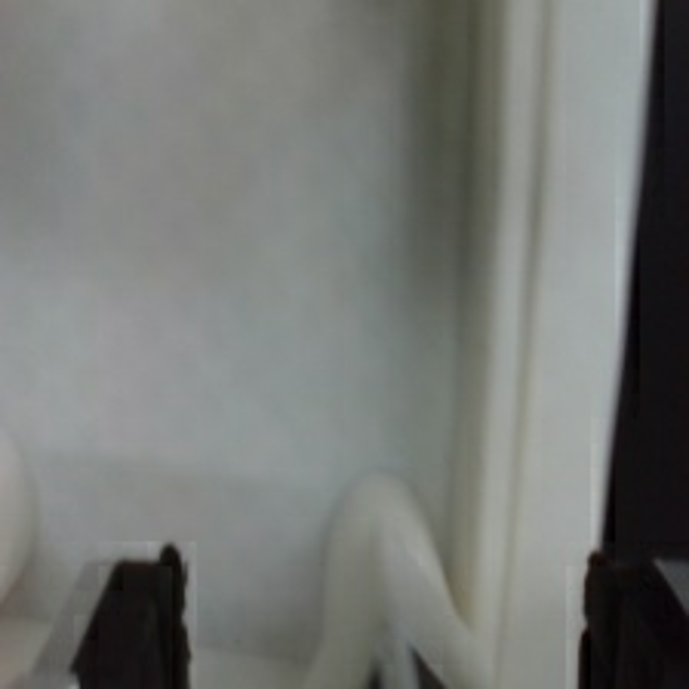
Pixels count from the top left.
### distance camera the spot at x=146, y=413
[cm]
Around 13.8 cm.

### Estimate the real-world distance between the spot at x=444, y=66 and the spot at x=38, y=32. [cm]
10.5 cm

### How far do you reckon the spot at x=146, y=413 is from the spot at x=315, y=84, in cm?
Just about 7.0 cm.

